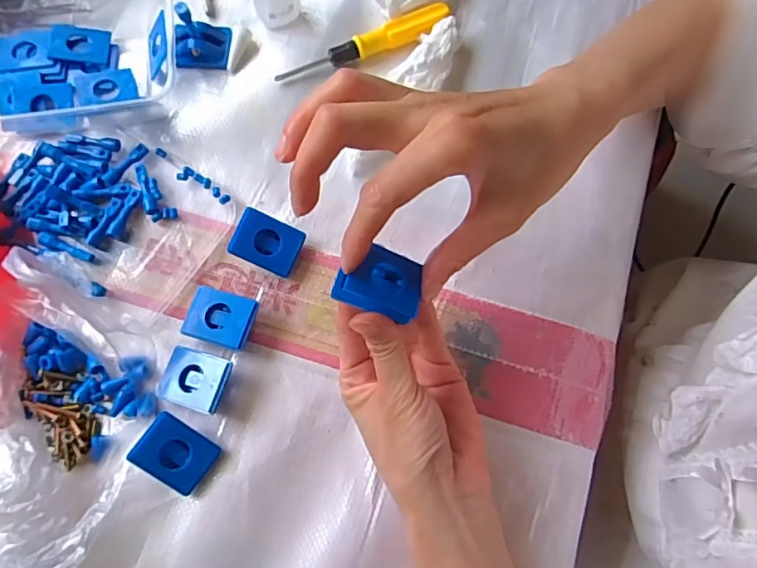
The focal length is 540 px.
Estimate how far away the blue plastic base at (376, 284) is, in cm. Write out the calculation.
Edges: (338, 270), (420, 301)
Actual span ≈ 4.6 cm
Span in pixels = √((420 - 338)² + (301 - 270)²) = 88 px
Depth = focal length × actual span / span in pixels = 540 × 4.6 / 88 = 28.2 cm
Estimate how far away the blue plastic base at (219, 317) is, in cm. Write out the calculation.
Edges: (188, 309), (251, 329)
Actual span ≈ 4.3 cm
Span in pixels = √((251 - 188)² + (329 - 309)²) = 66 px
Depth = focal length × actual span / span in pixels = 540 × 4.3 / 66 = 35.2 cm
